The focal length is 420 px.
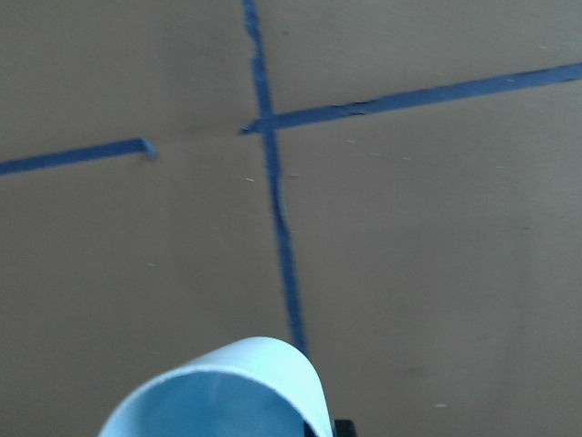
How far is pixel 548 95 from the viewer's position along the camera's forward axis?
260 mm

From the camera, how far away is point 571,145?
25.8 centimetres

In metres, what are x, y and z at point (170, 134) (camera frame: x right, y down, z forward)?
(-0.083, -0.058, 0.292)

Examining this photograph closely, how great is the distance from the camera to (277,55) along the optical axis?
0.282 m

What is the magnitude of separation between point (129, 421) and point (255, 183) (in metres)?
0.161

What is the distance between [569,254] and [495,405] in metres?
0.105

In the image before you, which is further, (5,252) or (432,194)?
(5,252)

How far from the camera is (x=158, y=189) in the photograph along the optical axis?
294 millimetres

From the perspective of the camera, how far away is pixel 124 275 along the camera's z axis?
0.977ft

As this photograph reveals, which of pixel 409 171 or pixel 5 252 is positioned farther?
pixel 5 252

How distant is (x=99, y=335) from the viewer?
30.1 cm

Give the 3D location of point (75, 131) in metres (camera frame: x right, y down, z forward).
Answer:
(-0.154, -0.062, 0.301)

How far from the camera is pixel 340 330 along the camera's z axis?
27.8cm

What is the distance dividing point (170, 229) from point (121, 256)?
0.041m

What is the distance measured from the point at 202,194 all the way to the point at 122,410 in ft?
0.504

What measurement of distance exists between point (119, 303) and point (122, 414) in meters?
0.145

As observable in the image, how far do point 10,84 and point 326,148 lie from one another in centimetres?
23.6

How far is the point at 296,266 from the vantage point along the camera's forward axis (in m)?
0.282

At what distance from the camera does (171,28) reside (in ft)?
0.957

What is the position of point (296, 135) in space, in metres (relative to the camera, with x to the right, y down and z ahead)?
(0.004, -0.055, 0.281)

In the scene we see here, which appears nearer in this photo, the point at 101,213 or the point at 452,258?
the point at 452,258
